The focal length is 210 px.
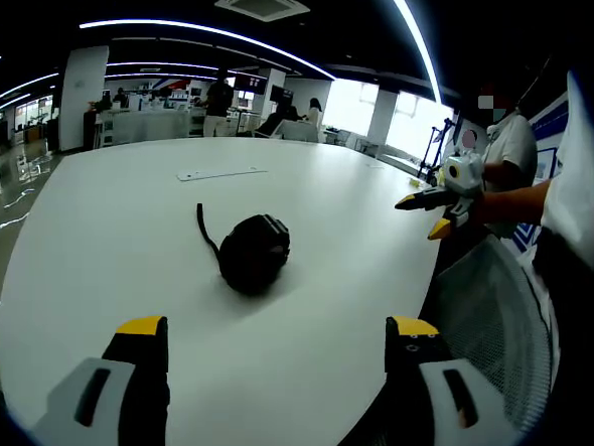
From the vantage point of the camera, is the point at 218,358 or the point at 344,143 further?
the point at 344,143

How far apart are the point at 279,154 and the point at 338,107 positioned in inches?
238.69

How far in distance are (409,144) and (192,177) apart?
5.779m

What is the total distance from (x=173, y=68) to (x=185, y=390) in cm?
775.5

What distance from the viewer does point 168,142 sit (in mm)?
835

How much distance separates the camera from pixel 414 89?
14.170ft

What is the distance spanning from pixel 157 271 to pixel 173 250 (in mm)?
49

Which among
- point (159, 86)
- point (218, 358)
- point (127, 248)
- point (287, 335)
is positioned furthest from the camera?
point (159, 86)

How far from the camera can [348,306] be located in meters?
0.267

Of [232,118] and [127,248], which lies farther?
[232,118]

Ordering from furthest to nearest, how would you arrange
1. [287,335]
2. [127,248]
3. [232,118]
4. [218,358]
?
[232,118] → [127,248] → [287,335] → [218,358]

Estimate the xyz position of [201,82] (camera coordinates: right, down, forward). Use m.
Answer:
(-3.067, -4.691, 5.340)

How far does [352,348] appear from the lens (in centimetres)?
20.8

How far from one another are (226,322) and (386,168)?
1.667m

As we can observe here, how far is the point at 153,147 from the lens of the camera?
731 millimetres

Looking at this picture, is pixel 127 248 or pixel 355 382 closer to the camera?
pixel 355 382

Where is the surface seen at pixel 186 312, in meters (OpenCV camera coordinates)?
(-0.121, 0.100, 0.197)

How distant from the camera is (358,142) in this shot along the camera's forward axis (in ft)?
17.946

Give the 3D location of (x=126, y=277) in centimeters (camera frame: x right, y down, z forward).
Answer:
(-21.9, 7.1, 20.1)

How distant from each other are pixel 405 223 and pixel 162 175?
725mm

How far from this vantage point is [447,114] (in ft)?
13.115

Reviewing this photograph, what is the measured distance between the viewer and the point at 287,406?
0.452 ft

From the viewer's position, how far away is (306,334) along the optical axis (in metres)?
0.216
